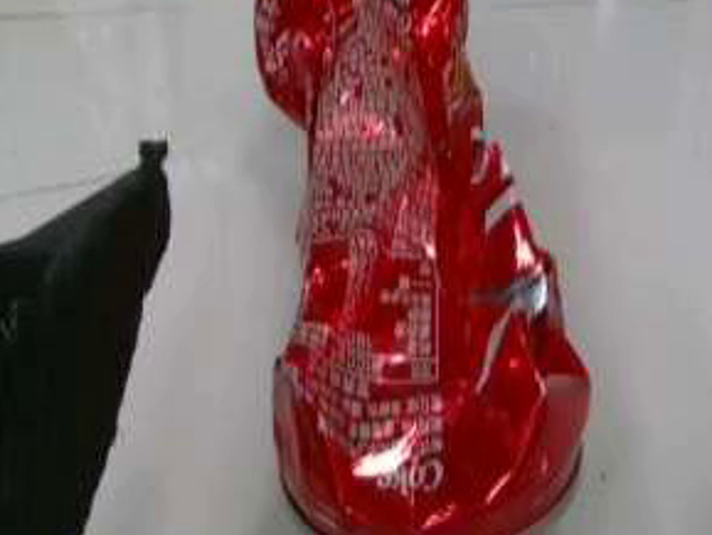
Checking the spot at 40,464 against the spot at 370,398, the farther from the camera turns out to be the spot at 370,398.
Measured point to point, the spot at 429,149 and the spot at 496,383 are 0.038 m apart.
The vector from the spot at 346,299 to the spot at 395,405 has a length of 0.016 m.
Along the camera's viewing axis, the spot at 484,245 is 0.131 m out.
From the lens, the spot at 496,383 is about 0.118 m away.
